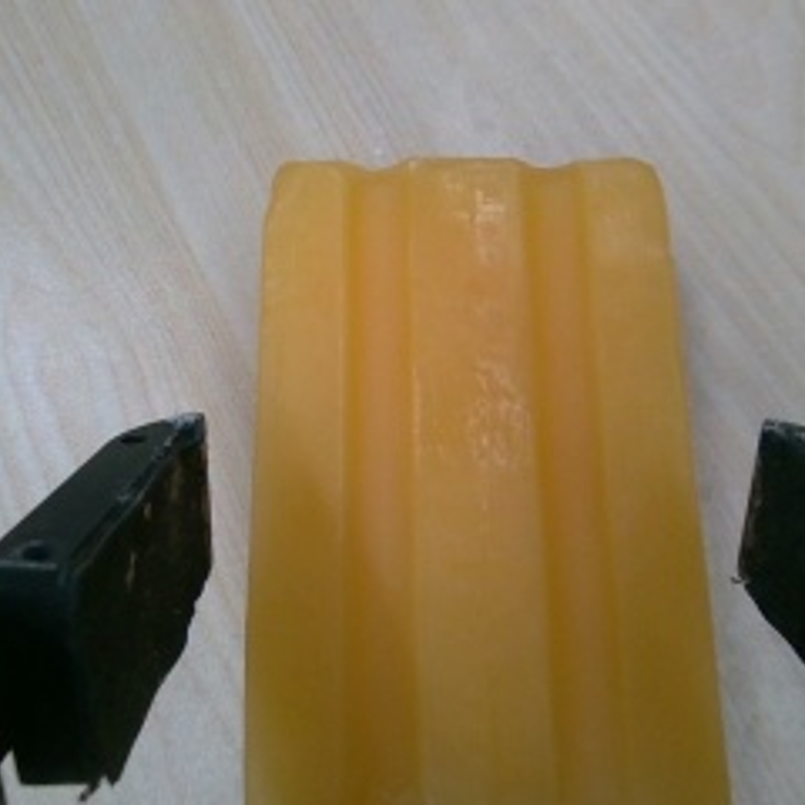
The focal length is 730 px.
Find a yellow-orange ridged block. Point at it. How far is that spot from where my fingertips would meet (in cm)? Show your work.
Where the fingertips would meet: at (462, 444), depth ~ 11.2 cm
Yellow-orange ridged block: at (481, 665), depth ~ 11.1 cm
Ahead = object depth - fingertip depth = 11.1 - 11.2 = -0.1 cm
Right of the fingertips ~ 0.3 cm
Down from the fingertips ~ 3.4 cm
Total distance = sqrt(ahead**2 + right**2 + down**2) = sqrt((-0.1)**2 + 0.3**2 + 3.4**2) = 3.4 cm
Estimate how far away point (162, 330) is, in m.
0.156
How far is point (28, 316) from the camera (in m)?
0.157
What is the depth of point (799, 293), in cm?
15.5
